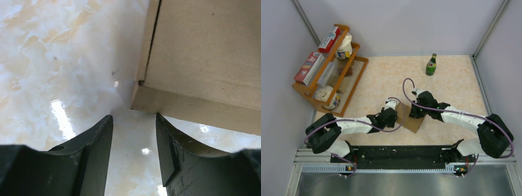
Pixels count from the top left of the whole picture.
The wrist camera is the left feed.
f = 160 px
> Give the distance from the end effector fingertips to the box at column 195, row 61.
~7.7 centimeters
